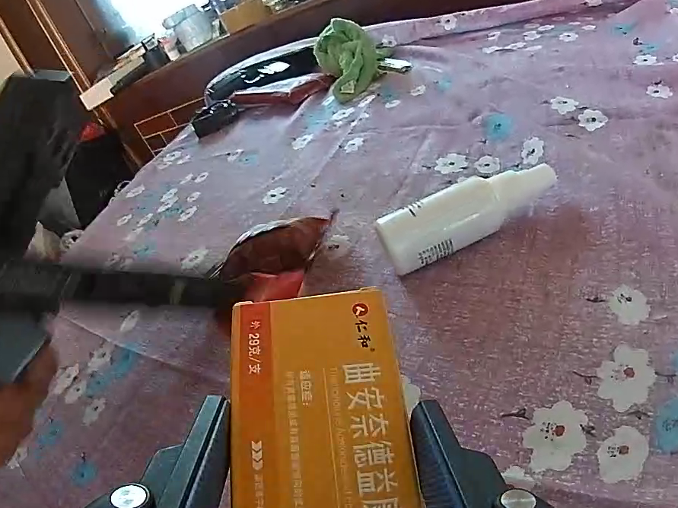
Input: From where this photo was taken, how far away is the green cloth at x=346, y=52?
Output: 19.4 inches
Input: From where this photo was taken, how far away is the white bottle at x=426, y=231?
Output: 8.4 inches
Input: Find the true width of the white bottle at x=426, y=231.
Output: 1.2 inches
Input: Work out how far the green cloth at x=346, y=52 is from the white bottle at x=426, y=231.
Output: 14.6 inches
